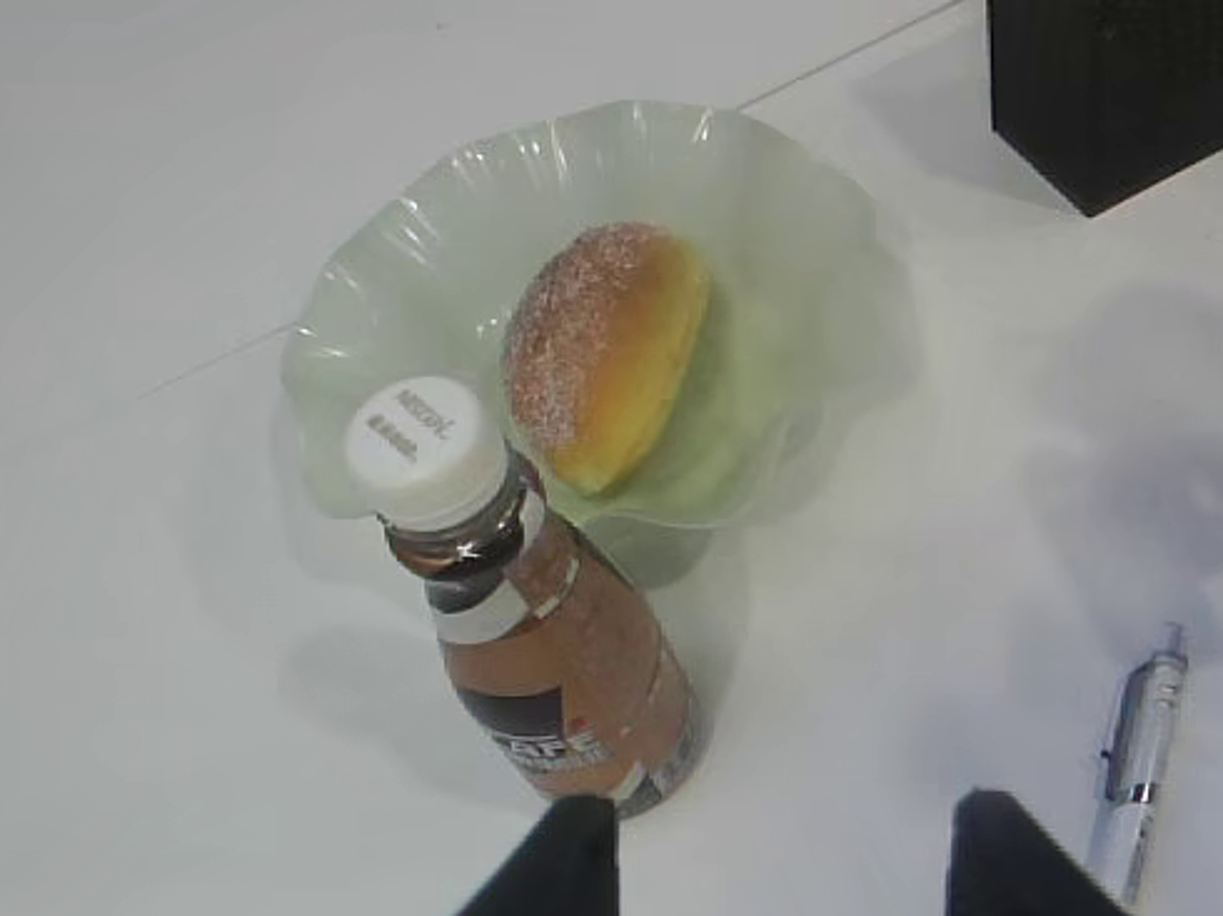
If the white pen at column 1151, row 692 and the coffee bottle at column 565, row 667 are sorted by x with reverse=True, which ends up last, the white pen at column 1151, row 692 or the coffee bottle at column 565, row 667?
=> the coffee bottle
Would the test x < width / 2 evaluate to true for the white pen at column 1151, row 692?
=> no
